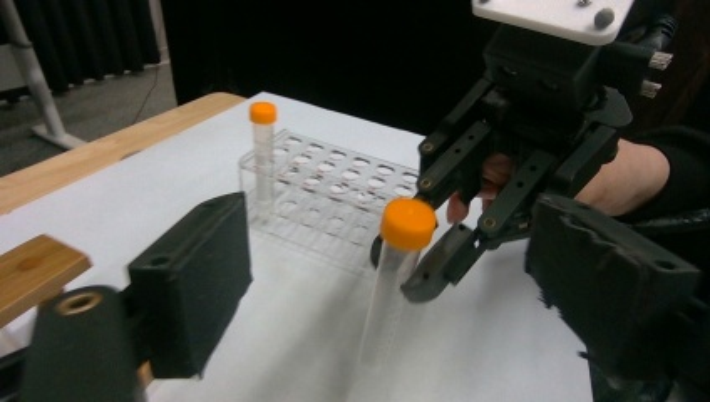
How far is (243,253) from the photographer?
96 mm

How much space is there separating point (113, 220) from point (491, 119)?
337 mm

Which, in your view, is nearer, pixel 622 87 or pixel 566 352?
pixel 622 87

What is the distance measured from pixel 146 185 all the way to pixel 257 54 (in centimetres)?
103.4

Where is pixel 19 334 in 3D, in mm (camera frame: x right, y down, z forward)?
(-223, 88, 240)

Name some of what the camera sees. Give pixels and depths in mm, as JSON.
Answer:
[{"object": "held tube", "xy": [394, 283], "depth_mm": 158}]

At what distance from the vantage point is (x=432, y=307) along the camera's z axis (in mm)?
300

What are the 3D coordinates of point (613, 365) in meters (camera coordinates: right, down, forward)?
(0.048, 0.031, 0.068)

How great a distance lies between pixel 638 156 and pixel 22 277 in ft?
1.158

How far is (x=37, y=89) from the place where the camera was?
4.530 ft

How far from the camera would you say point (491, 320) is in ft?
0.971

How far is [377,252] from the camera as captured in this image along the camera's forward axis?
6.63 inches

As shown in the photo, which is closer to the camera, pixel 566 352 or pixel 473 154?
pixel 473 154

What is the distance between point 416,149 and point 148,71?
94.82 inches

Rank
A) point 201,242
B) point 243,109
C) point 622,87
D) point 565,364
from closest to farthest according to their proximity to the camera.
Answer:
point 201,242
point 622,87
point 565,364
point 243,109

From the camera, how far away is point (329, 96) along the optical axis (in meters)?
1.176

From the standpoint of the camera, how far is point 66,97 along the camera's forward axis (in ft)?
6.184

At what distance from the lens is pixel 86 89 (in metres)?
1.987
